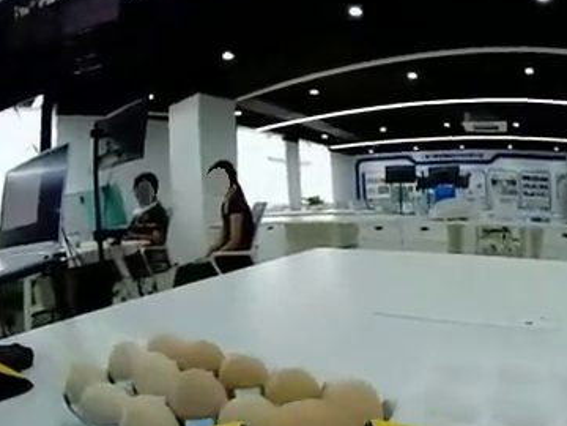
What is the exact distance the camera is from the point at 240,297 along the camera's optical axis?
0.62 metres

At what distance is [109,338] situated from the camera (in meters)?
0.42

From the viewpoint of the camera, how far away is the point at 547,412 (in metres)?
0.14

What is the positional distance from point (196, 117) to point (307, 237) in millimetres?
2393

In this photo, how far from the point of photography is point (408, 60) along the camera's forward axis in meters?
3.85

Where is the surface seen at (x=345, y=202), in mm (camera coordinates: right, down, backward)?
(1140, -200, -6074)

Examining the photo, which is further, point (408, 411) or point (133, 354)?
point (133, 354)

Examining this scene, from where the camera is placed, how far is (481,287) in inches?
21.72

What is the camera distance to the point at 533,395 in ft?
0.54

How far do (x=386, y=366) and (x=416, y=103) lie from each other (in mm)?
5407

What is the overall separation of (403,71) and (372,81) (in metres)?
0.55

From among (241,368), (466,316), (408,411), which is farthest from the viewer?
(466,316)

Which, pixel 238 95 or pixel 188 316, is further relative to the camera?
pixel 238 95

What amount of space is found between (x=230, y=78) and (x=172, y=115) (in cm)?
106.2

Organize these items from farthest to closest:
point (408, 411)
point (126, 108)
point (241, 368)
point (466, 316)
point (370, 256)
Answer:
point (126, 108)
point (370, 256)
point (466, 316)
point (241, 368)
point (408, 411)

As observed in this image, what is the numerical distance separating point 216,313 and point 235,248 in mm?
1753

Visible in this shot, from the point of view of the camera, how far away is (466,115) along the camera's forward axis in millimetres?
5413

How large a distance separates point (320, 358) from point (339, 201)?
228.18 inches

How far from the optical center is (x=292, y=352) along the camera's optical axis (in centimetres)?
36.1

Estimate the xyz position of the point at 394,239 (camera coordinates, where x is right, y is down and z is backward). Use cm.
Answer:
(92.2, 20.2, -265.8)

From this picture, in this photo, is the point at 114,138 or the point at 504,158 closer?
the point at 114,138

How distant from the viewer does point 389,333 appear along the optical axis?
0.39 m

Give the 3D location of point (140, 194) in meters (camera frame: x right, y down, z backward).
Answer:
(-1.184, -0.183, -2.600)
